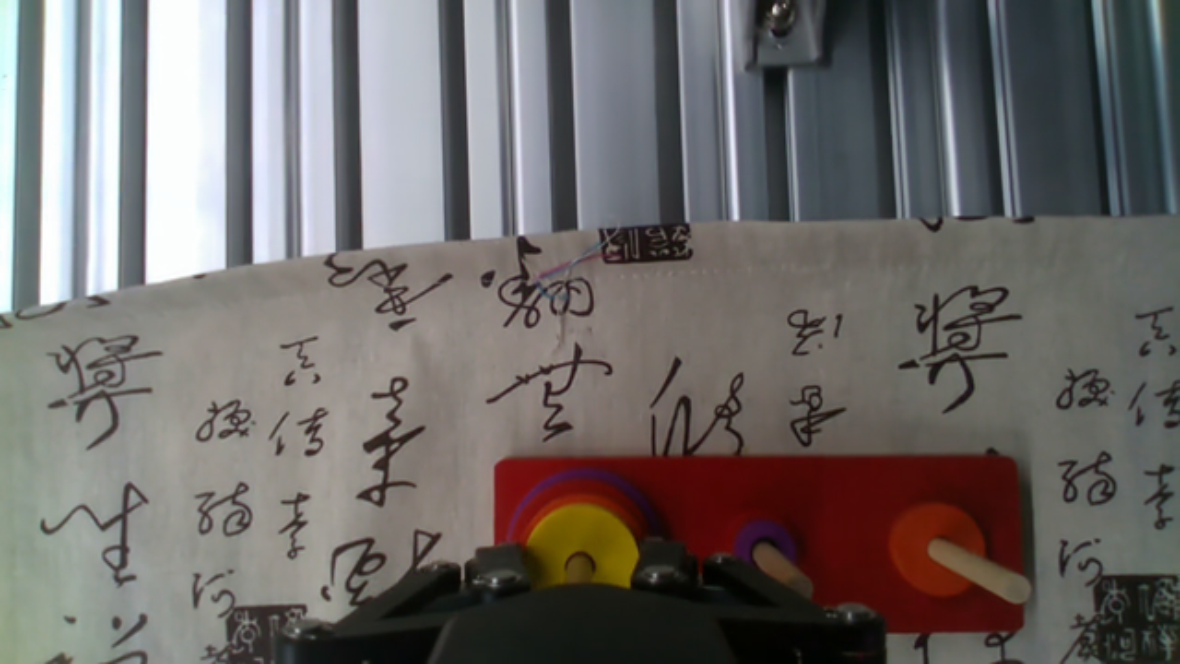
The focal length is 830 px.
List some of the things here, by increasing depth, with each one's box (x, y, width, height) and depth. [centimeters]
orange ring: [524, 492, 121, 50]; 27.0 cm
purple ring: [734, 520, 64, 44]; 27.7 cm
orange ring: [889, 504, 96, 94]; 28.1 cm
red wooden peg board: [494, 456, 529, 177]; 28.7 cm

